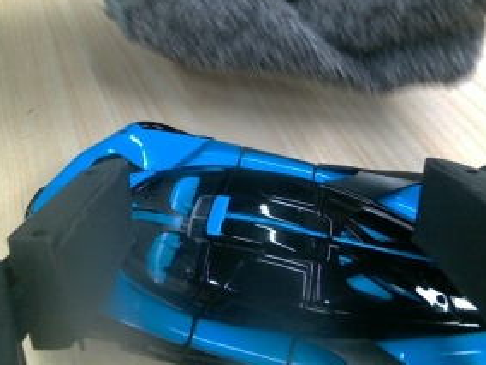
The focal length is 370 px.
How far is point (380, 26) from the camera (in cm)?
12.3
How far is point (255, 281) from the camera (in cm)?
8.5
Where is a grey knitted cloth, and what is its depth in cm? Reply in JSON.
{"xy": [380, 29], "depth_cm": 12.4}
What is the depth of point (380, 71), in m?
0.134
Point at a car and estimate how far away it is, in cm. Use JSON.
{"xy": [278, 275], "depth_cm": 8.6}
